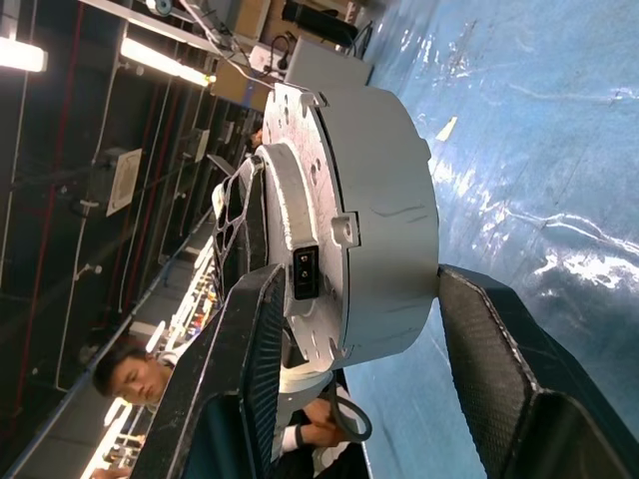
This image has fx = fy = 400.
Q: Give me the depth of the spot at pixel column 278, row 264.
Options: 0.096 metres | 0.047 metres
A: 0.096 metres
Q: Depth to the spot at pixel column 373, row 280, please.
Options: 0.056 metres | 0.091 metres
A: 0.091 metres
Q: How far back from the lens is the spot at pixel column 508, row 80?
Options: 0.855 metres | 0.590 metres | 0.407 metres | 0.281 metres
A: 0.281 metres
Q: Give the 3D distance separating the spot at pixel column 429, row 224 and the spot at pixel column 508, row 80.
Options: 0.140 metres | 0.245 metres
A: 0.245 metres
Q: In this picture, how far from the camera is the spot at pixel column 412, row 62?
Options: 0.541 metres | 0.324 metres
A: 0.541 metres
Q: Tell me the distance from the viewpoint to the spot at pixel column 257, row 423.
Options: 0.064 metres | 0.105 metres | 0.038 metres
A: 0.064 metres
